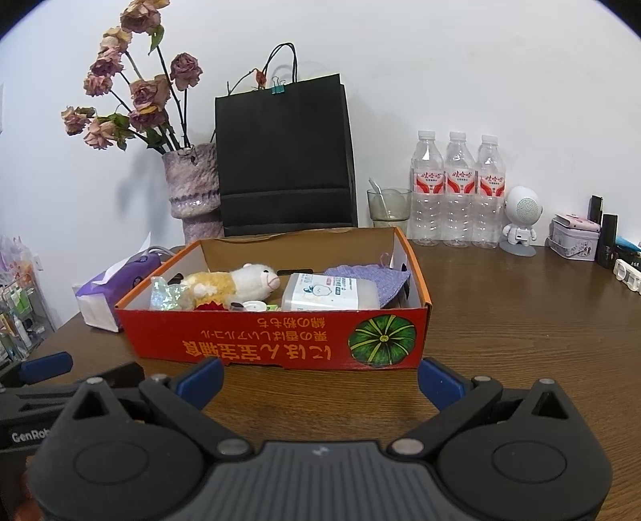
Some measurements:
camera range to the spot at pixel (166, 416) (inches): 2.5
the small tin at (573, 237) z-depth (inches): 17.2
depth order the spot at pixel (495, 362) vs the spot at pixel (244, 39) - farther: spot at pixel (244, 39)
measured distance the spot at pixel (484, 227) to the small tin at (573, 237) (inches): 8.1
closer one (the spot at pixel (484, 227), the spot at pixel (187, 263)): spot at pixel (187, 263)
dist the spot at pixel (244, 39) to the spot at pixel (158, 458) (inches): 28.8
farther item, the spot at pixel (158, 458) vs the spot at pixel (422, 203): spot at pixel (422, 203)
